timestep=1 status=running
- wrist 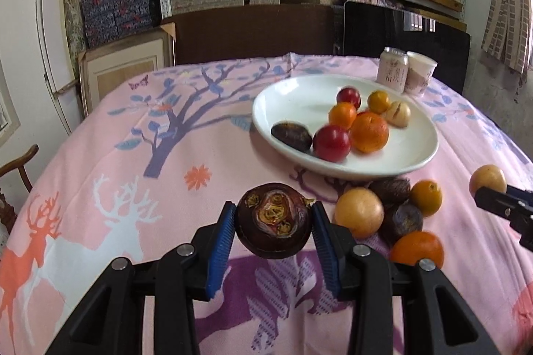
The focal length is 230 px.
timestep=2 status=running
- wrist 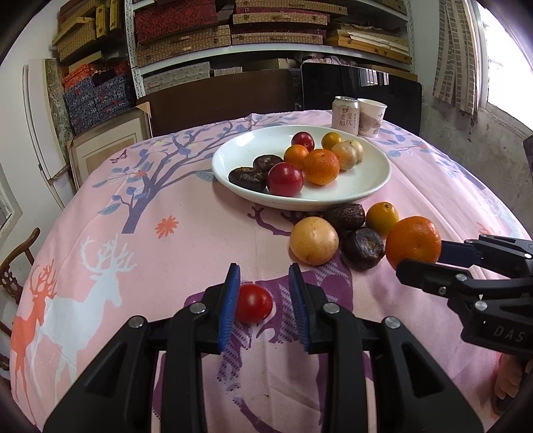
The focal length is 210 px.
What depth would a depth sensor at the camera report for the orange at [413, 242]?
Around 11.0 cm.
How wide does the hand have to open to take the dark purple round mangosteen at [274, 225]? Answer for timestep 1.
About 3.7 cm.
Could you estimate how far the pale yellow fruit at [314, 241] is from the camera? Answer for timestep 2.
Its depth is about 16.3 cm.
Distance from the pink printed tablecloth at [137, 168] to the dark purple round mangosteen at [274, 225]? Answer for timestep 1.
Straight line: 22.4 cm.
